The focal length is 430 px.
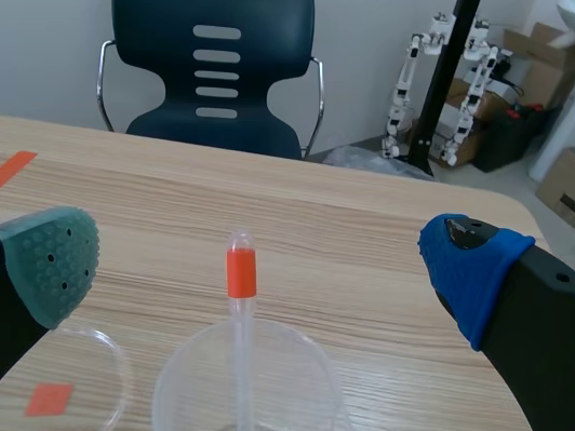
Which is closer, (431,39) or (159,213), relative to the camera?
(159,213)

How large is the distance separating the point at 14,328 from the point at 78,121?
1.314 m

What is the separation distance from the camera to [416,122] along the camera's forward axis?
1.832 metres

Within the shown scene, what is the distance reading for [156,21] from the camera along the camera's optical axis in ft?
3.093

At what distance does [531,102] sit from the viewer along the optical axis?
2004 mm

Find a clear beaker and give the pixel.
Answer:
(251, 415)

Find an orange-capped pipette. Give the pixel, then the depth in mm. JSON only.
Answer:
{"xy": [240, 328], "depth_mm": 191}

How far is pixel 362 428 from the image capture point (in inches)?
10.22

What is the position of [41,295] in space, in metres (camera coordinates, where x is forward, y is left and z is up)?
(0.094, 0.054, -0.018)

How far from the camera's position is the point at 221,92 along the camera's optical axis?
1.122 meters

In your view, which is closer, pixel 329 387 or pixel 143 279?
pixel 329 387

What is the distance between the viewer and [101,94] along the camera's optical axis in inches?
37.14

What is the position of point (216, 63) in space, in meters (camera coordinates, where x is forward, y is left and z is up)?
(1.038, 0.172, 0.373)

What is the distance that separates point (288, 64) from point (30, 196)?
2.438 feet

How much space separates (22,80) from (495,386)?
127.0 cm

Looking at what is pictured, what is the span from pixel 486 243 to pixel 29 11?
125.7cm

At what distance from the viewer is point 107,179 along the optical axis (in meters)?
0.420

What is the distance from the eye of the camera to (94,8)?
42.60 inches
